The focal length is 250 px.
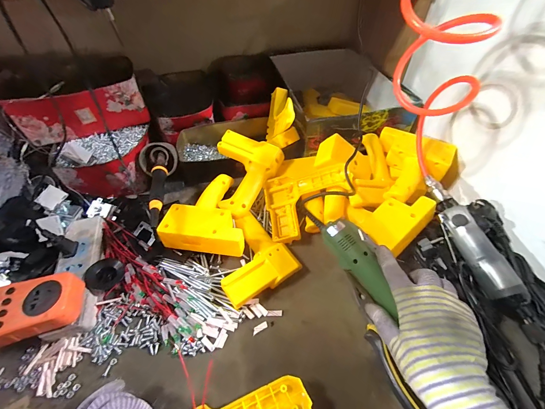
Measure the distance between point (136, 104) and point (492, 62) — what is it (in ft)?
1.944

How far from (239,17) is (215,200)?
50.2cm

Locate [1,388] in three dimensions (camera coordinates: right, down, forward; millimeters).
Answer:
(-318, 216, 295)

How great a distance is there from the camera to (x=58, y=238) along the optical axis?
36.0 cm

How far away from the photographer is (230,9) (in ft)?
1.960

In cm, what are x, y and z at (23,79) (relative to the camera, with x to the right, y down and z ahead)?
(-54.9, -27.6, 55.3)

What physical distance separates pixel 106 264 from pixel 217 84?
1.596 ft

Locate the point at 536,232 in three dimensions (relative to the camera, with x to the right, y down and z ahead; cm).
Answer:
(37.6, 3.9, 35.8)

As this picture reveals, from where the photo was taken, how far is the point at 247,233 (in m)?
0.413

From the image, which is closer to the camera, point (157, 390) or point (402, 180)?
point (157, 390)

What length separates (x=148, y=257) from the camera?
1.300 ft

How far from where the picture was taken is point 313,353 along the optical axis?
0.326 meters

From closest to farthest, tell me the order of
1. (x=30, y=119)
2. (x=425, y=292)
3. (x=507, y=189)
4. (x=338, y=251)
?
(x=425, y=292) < (x=338, y=251) < (x=507, y=189) < (x=30, y=119)

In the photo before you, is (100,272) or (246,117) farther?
(246,117)

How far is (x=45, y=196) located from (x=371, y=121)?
590 mm

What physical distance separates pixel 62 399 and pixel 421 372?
39.4 centimetres

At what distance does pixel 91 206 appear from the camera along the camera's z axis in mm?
435

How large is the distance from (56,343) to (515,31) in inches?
28.27

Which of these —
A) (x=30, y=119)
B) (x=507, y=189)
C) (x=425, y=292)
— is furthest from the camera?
(x=30, y=119)

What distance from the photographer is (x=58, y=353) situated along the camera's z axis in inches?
12.39

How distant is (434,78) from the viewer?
0.460 meters

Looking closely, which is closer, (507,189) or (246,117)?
(507,189)

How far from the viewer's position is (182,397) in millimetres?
289
